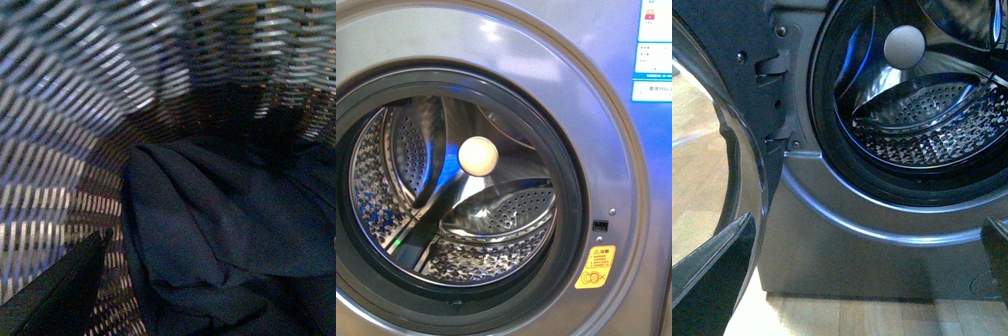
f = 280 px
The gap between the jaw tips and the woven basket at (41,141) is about 15.4 cm.
